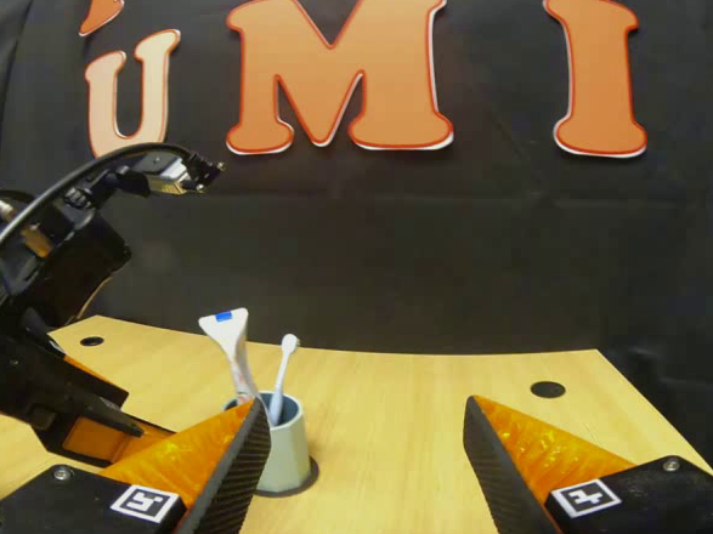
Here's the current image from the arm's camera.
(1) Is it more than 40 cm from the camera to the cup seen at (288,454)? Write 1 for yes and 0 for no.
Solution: 0
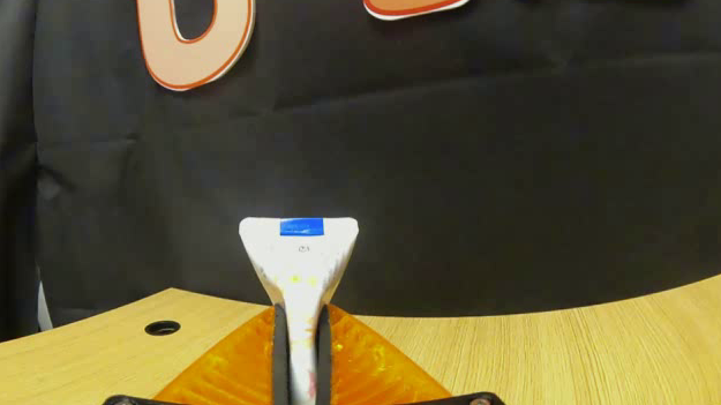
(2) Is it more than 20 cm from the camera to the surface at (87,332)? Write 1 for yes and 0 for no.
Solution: 1
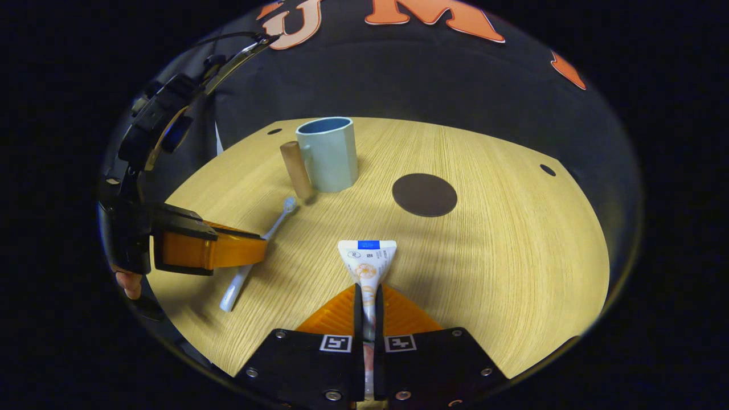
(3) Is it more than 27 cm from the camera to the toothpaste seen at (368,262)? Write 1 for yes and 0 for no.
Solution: 0
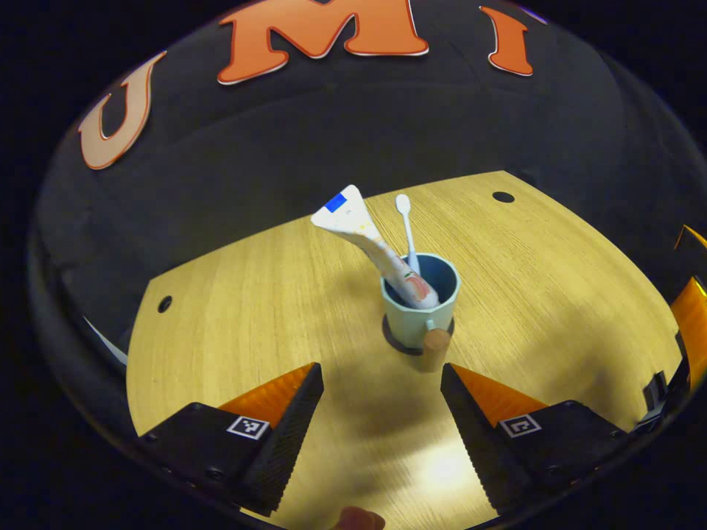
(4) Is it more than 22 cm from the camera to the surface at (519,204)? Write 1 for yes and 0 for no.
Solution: 1
